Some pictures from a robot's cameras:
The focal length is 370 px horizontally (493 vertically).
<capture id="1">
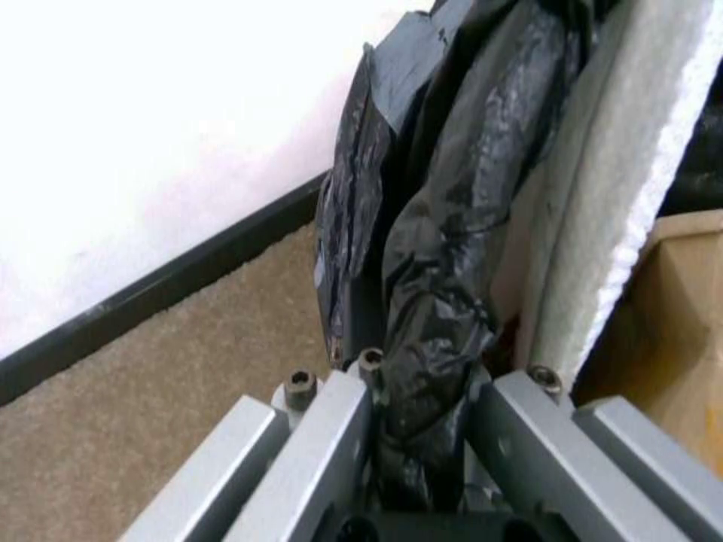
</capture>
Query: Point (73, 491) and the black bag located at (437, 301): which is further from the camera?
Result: point (73, 491)
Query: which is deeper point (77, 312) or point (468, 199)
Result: point (77, 312)
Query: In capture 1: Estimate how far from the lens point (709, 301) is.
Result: 108 millimeters
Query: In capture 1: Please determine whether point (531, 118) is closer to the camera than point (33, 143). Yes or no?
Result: yes
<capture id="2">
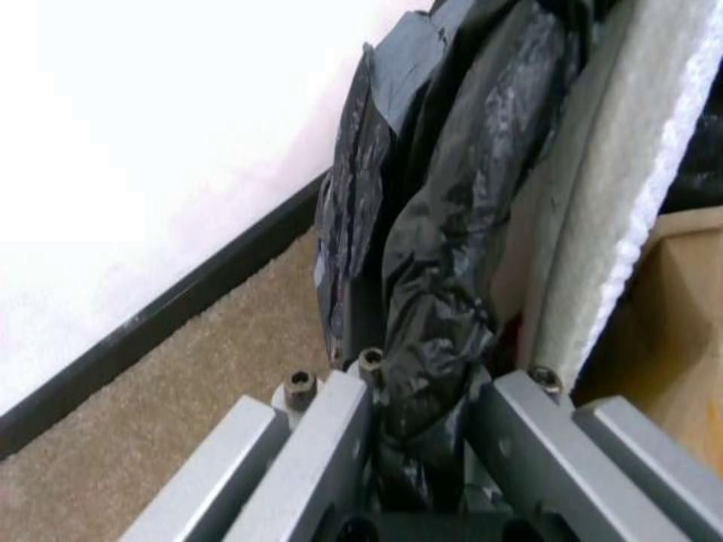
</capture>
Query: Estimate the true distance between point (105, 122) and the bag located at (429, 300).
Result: 243 millimeters
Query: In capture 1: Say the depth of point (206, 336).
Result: 403 millimeters
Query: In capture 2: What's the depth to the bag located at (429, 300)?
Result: 83 millimeters
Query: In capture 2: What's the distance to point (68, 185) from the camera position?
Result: 245 millimeters
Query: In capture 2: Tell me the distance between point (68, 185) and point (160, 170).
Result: 58 millimeters
